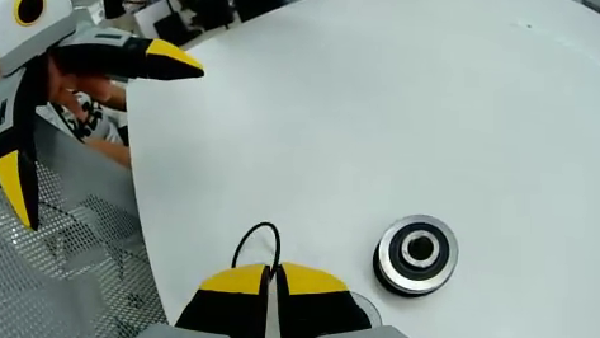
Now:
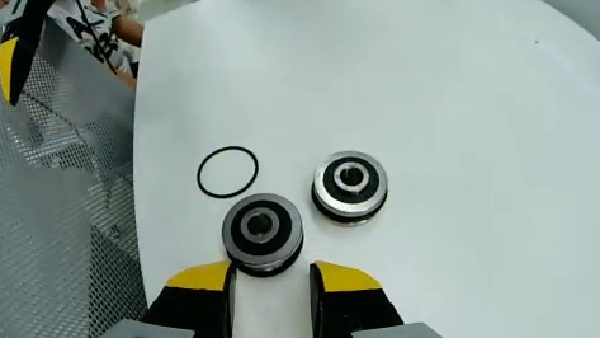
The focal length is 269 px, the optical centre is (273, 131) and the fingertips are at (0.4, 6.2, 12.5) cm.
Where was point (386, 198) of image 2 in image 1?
[455, 258]
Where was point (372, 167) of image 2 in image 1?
[438, 230]
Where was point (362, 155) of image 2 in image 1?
[425, 218]
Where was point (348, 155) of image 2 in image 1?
[410, 221]
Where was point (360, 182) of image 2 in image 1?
[431, 253]
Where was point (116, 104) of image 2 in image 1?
[114, 188]
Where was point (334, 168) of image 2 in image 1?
[399, 242]
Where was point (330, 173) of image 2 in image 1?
[396, 248]
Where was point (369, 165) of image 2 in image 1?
[435, 229]
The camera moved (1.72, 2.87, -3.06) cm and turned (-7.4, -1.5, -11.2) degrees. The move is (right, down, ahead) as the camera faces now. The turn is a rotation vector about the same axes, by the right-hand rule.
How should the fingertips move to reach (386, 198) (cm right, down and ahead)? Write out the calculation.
In image 1: (455, 258)
Lens distortion: too large to triangulate
Depth ≈ 14.0 cm
Right of the camera ≈ 6.4 cm
Down from the camera ≈ 3.8 cm
From the fingertips = (right, down, depth) - fingertips = (6.4, 3.8, 14.0) - (0.4, 6.2, 12.5) = (6.0, -2.4, 1.5) cm
Would the fingertips close on that exact spot? no
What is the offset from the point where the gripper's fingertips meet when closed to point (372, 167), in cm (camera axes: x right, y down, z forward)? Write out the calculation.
In image 1: (438, 230)
Lens distortion: too large to triangulate
Depth ≈ 14.6 cm
Right of the camera ≈ 5.7 cm
Down from the camera ≈ 2.0 cm
From the fingertips = (right, down, depth) - fingertips = (5.7, 2.0, 14.6) - (0.4, 6.2, 12.5) = (5.3, -4.2, 2.1) cm
Would the fingertips close on that exact spot? no
